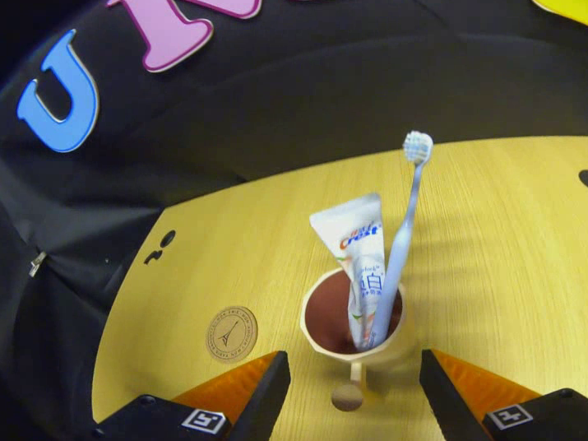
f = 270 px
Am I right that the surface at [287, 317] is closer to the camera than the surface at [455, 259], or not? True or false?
False
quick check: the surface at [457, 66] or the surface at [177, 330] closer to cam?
The surface at [457, 66]
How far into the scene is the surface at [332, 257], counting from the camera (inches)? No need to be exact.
13 inches
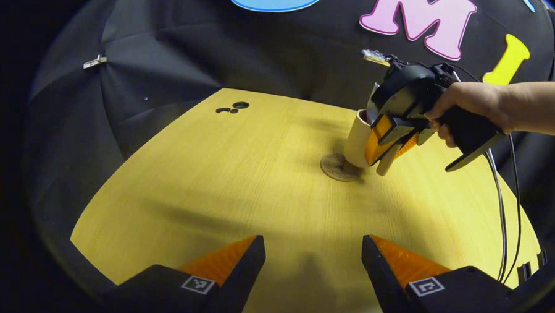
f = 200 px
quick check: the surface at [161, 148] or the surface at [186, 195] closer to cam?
The surface at [186, 195]
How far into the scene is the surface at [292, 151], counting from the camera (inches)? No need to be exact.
17 inches
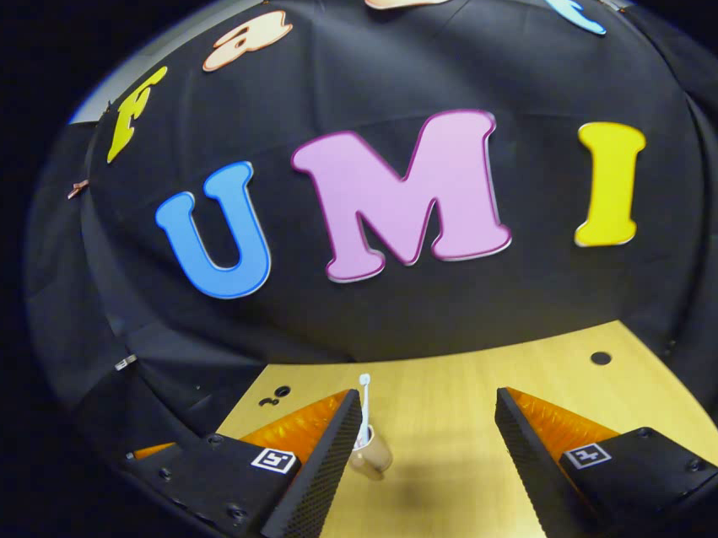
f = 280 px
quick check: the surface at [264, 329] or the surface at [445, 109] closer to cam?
The surface at [445, 109]
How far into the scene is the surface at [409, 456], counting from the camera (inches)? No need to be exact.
15 inches
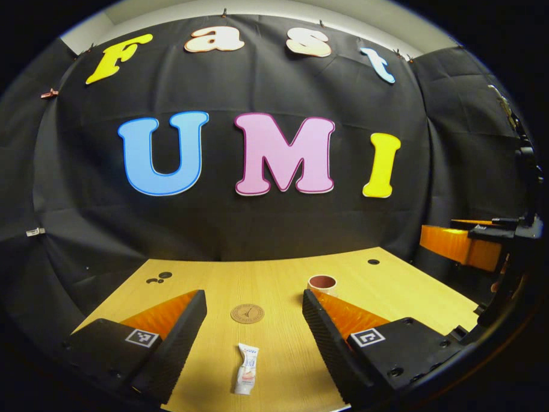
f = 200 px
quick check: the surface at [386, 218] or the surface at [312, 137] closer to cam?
The surface at [312, 137]
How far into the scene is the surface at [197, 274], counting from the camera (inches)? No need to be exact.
24 inches
